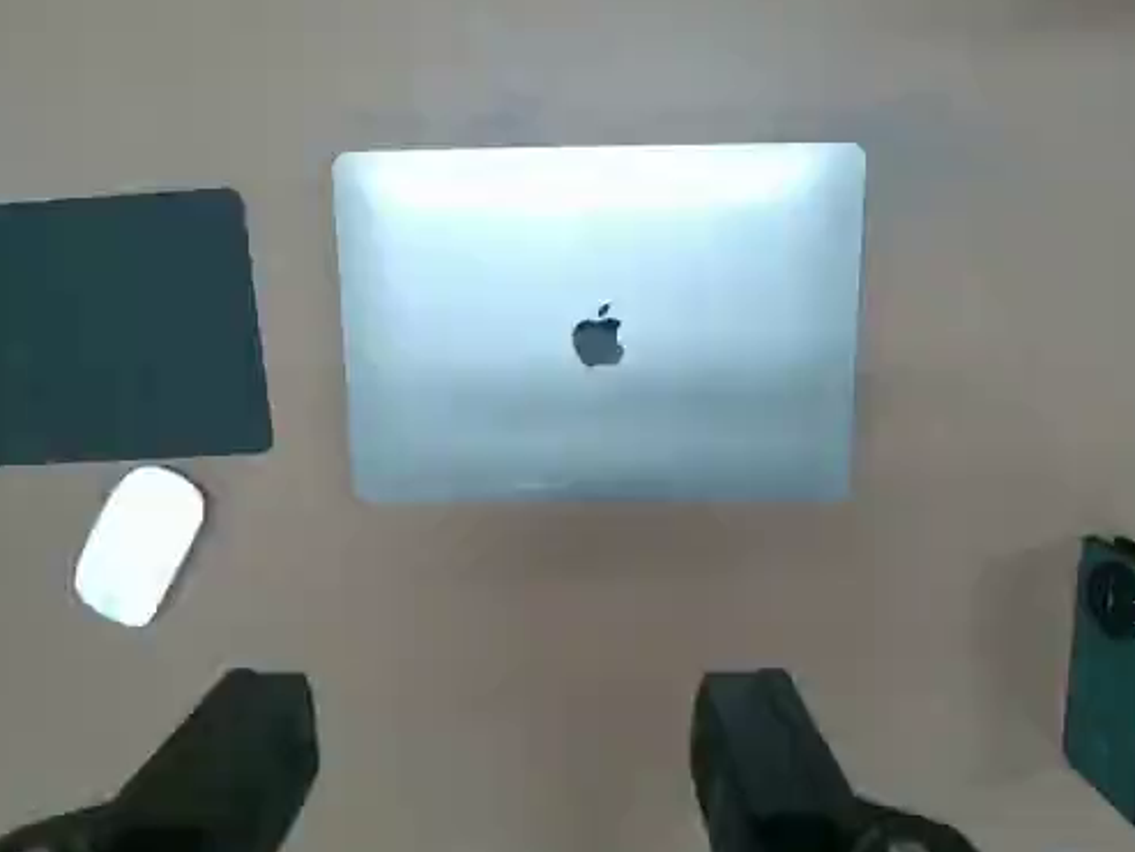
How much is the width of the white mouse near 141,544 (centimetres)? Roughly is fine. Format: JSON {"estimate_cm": 6}
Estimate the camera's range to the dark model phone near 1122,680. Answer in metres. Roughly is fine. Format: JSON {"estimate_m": 0.53}
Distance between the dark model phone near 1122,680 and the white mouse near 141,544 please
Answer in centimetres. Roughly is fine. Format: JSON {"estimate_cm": 61}
